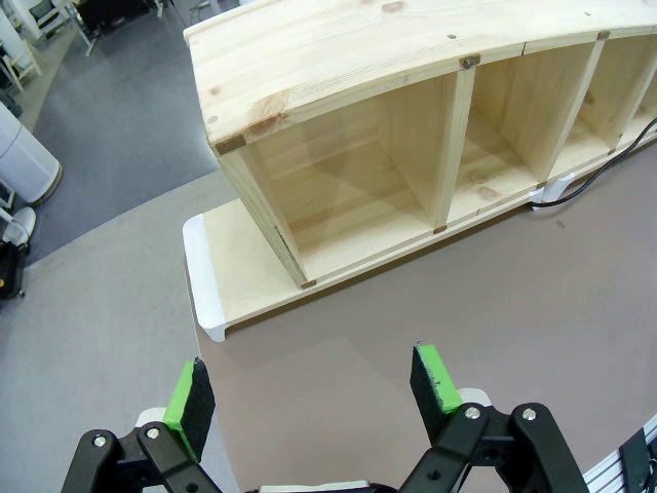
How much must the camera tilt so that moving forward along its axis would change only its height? approx. 28°
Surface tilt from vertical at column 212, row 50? approx. 88°
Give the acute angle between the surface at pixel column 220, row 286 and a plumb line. approx. 89°
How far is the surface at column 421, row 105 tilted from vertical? approx. 2°
